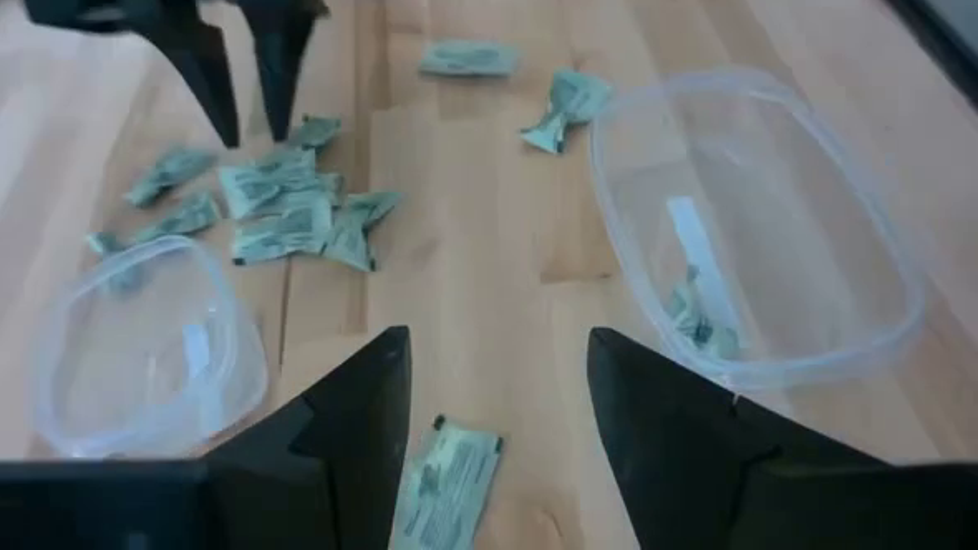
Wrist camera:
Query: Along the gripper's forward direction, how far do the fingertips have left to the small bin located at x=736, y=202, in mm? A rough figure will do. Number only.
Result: 163
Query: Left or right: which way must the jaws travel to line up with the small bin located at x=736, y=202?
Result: right
